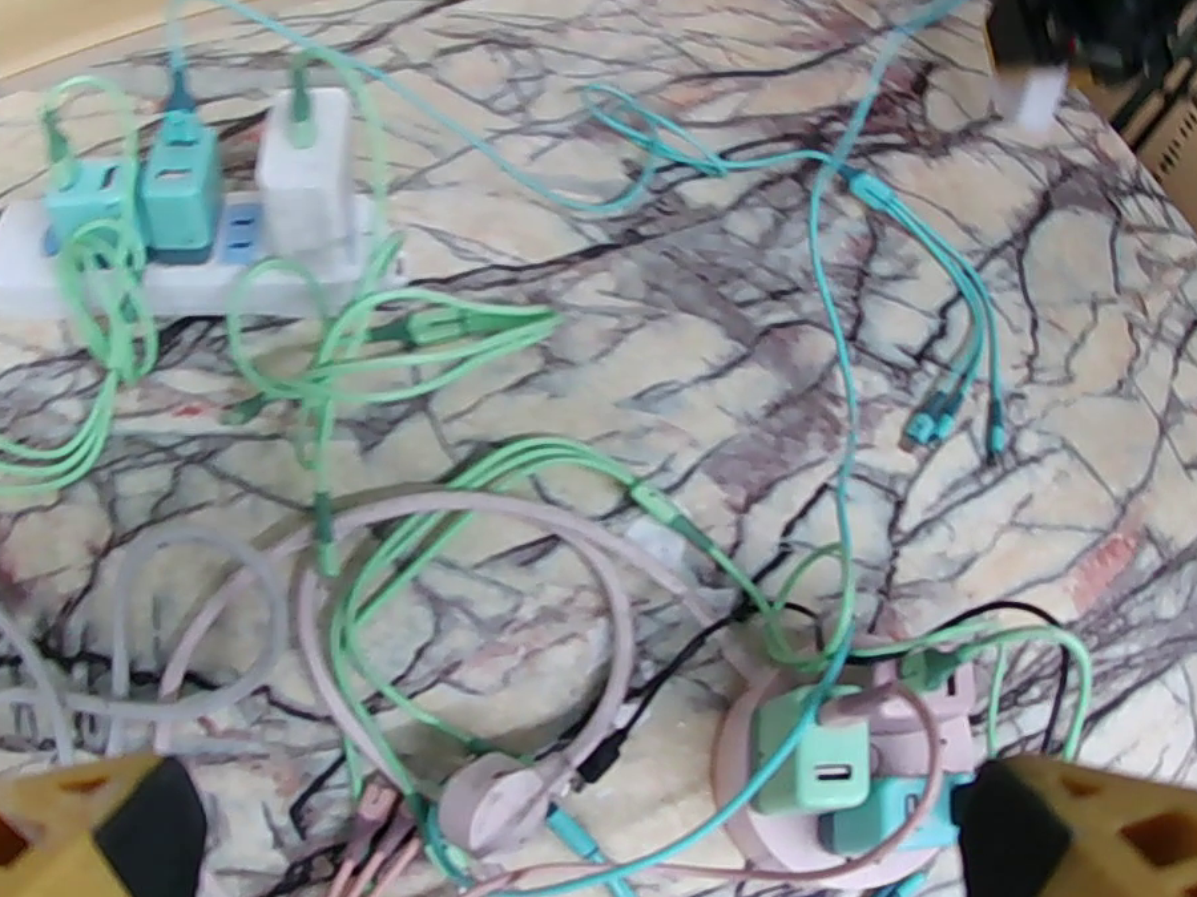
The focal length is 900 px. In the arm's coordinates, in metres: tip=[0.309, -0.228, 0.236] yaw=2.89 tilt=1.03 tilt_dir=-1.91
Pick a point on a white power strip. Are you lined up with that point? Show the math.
White power strip: at (21, 287)
Spot straight below the gripper: (462, 840)
Offset right in the picture: about -0.204 m
Offset up in the picture: about 0.204 m
Picture right, in the arm's axes = (cos(yaw), sin(yaw)) = (cos(2.89), sin(2.89)) = (-0.969, 0.249)
Picture up, in the arm's axes = (-sin(yaw), cos(yaw)) = (-0.249, -0.969)
Move = offset right * picture right + offset up * picture up = -0.204 * (-0.969, 0.249) + 0.204 * (-0.249, -0.969) = (0.147, -0.248) m
New position = tip + move = (0.309, -0.228) + (0.147, -0.248) = (0.456, -0.476) m
Distance to move = sqrt(0.147^2 + (-0.248)^2) = 0.288 m
Lined up (within 0.02 m)? 0.288 >= 0.02, so no
